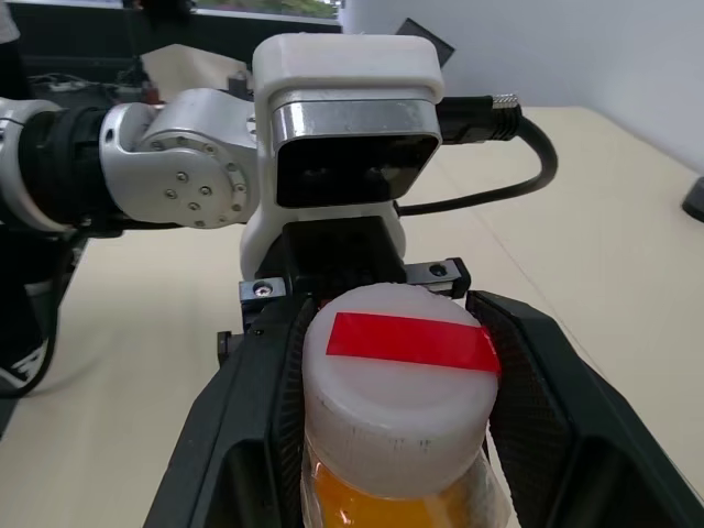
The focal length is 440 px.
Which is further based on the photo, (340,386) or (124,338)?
(124,338)

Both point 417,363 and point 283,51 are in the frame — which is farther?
point 283,51

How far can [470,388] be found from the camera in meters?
0.074

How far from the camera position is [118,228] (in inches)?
9.18

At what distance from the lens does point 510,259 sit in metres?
0.416

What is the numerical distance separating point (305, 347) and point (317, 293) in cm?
4.6

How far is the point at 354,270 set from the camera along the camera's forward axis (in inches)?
5.21

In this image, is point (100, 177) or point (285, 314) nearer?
point (285, 314)

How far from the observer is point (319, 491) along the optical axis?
0.288 ft

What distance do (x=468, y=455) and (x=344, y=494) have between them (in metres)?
0.026

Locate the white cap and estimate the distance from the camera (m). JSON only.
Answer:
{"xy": [397, 399], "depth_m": 0.072}

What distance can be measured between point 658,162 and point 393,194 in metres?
0.687

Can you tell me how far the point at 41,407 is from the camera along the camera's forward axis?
0.259 m

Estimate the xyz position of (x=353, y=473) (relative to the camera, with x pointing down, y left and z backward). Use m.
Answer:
(0.036, -0.001, -0.075)

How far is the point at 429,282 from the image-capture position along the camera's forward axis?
139 millimetres

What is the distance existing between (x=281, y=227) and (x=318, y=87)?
2.20 inches

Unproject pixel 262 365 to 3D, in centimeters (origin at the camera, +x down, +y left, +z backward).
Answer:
(1.6, 1.4, -6.9)

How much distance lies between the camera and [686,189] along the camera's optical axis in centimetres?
57.3
